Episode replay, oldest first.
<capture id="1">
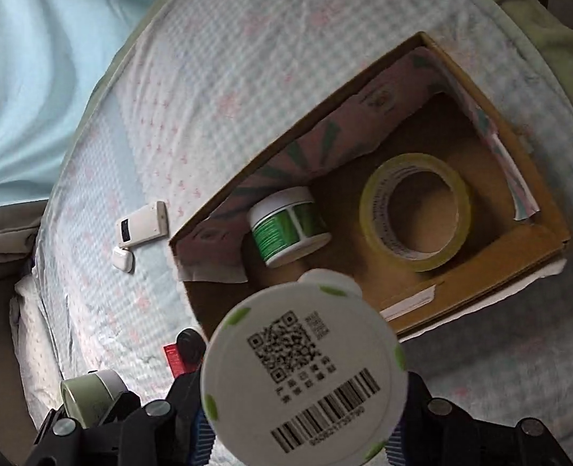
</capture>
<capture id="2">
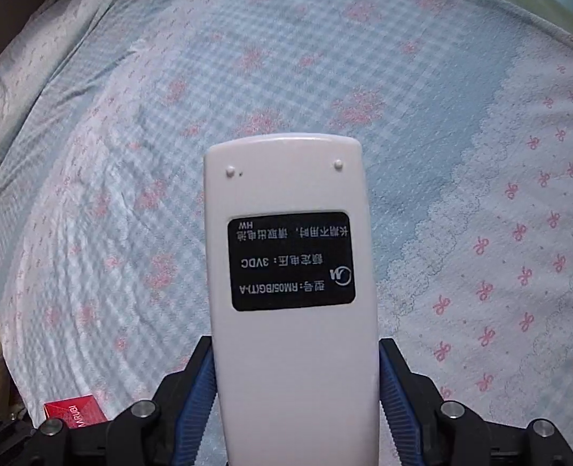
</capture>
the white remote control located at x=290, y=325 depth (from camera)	0.096 meters.
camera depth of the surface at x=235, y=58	0.422 meters.
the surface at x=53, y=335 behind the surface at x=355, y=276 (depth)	0.321 meters.
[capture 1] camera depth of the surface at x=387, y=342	0.070 meters.
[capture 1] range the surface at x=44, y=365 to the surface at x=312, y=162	1.275 meters.
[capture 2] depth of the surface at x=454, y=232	0.269 meters.
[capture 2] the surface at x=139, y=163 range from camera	0.438 meters.
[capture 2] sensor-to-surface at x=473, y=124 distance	0.282 meters.
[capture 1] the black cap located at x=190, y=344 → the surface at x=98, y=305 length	0.407 meters.
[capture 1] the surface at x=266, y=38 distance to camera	0.381 meters.
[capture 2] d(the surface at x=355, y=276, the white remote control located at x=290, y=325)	0.025 meters.
